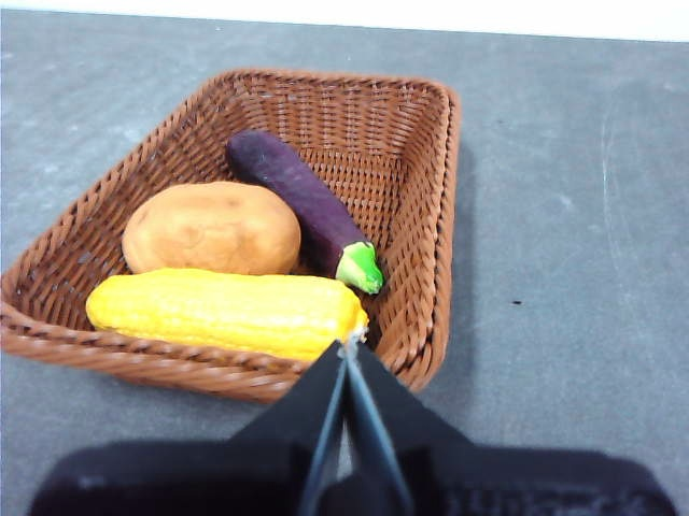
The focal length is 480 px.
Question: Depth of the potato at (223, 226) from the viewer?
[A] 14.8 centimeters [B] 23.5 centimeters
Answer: B

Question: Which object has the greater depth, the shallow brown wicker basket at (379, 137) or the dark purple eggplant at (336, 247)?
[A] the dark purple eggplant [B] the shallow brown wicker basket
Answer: B

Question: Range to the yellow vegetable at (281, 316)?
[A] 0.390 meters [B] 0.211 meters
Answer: B

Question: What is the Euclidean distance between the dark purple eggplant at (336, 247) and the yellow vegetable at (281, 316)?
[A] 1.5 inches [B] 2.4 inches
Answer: B

